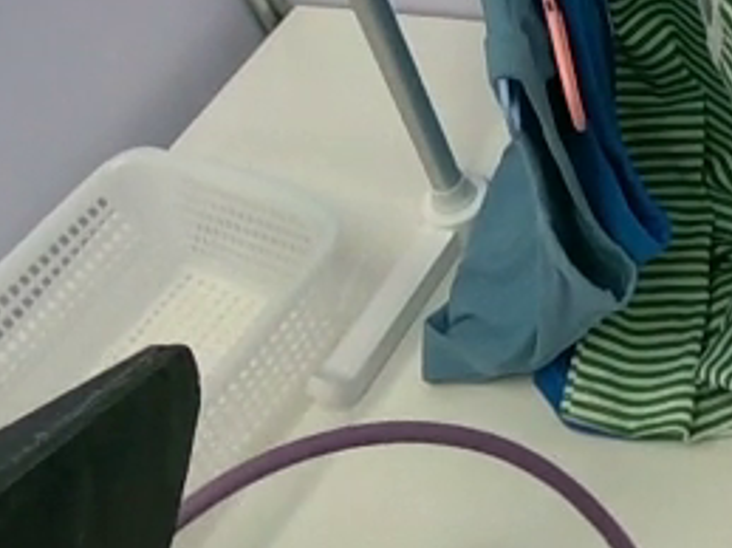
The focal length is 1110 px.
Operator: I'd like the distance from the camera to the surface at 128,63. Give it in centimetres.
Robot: About 108.5 centimetres
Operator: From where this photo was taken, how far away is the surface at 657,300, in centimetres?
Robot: About 67.7 centimetres
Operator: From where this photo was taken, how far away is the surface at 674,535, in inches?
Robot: About 24.4 inches
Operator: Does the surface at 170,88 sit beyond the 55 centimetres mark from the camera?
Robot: Yes
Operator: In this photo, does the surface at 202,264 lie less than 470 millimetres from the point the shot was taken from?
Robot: No
